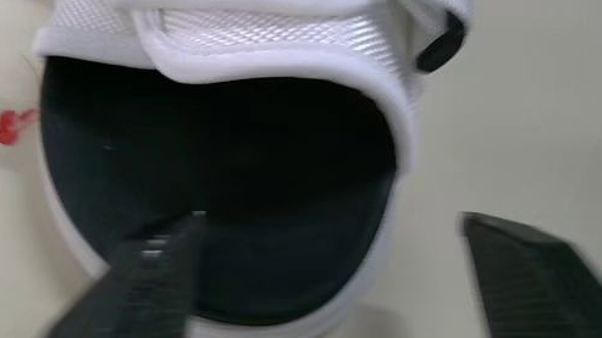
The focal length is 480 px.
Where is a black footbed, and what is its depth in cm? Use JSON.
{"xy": [297, 245], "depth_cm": 10.7}
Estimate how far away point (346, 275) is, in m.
0.108
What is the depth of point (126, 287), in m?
0.069
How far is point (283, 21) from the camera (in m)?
0.094
